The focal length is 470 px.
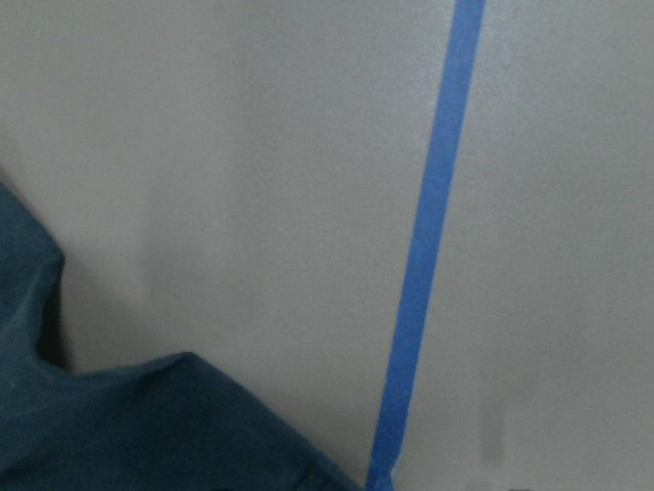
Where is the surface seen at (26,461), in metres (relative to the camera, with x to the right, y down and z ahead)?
(-0.112, 0.081, 0.174)

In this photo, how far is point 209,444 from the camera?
0.17m

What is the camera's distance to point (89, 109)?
0.587 ft

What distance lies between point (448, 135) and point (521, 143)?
0.03 metres

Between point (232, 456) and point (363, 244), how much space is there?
90 millimetres

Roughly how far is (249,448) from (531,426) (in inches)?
3.94

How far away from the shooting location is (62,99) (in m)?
0.18

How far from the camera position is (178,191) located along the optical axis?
6.91 inches

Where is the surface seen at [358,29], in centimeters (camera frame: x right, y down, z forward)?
(1.1, -7.8, 17.3)

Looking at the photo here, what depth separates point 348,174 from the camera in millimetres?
171

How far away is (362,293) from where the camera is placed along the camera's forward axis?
0.557ft

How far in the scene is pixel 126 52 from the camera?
0.585 feet

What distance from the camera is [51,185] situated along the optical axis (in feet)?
0.59

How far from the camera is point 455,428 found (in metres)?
0.17

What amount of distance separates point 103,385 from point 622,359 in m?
0.18

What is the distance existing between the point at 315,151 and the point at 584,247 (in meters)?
0.10

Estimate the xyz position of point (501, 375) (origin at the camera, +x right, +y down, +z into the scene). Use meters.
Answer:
(0.061, 0.046, 0.166)

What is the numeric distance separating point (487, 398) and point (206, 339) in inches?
4.04
